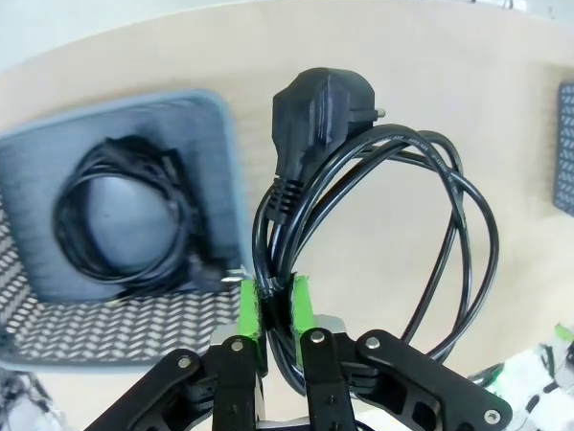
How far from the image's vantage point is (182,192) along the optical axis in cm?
32.8

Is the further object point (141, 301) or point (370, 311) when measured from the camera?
point (370, 311)

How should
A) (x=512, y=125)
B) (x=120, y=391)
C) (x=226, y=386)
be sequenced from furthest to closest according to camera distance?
1. (x=120, y=391)
2. (x=512, y=125)
3. (x=226, y=386)

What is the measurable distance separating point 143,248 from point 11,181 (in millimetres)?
185

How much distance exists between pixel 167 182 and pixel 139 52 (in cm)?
13.8

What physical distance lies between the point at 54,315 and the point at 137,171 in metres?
0.22

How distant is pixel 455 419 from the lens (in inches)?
2.71

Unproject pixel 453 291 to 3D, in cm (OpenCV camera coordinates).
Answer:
(24.0, 10.9, 45.3)

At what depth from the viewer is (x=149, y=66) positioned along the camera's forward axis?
12.12 inches

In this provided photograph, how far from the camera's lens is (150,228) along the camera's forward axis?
359 millimetres

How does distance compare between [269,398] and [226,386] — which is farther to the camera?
[269,398]

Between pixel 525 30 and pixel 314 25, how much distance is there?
0.985 ft

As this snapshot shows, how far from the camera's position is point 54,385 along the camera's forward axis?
420mm

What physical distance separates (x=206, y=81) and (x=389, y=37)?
19.9cm

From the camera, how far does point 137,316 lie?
13.52 inches

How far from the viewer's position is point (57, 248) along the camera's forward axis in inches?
13.73

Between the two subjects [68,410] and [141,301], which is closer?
[141,301]

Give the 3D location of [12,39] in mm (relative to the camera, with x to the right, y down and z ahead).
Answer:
(-309, -199, 266)

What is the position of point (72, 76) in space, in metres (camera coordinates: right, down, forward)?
(-0.225, -0.147, 0.296)

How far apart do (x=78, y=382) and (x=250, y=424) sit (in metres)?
0.51

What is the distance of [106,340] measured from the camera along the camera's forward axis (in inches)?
12.09

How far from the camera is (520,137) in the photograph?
0.39 metres

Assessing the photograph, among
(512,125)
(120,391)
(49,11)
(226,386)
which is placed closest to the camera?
(226,386)
